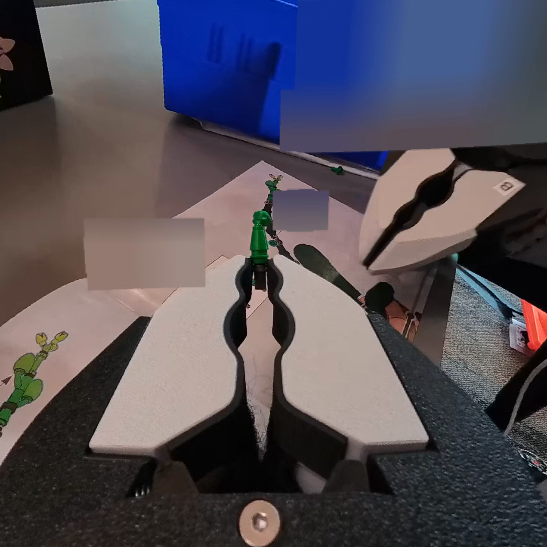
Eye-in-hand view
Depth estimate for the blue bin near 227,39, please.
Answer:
It's 26.9 cm away.
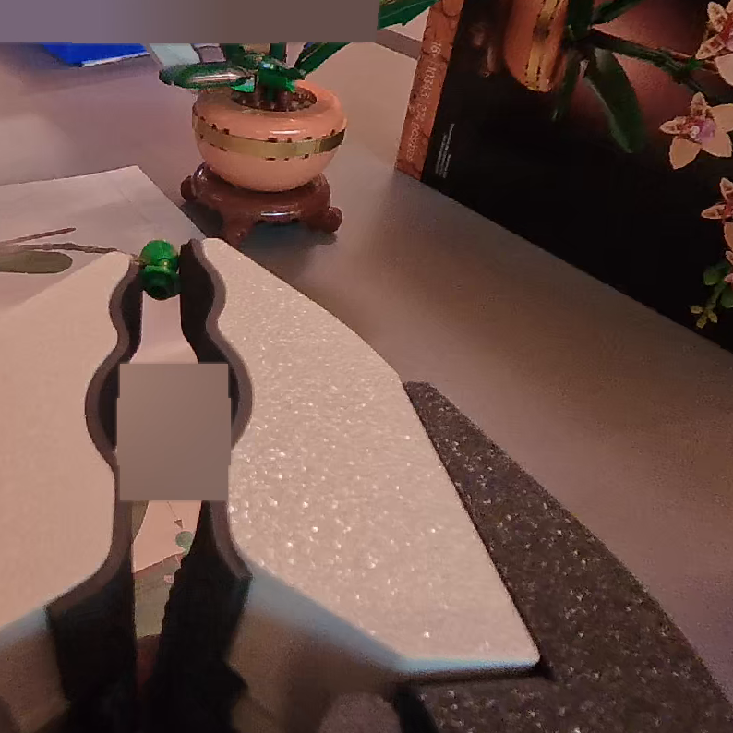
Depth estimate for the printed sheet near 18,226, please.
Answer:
It's 37.4 cm away.
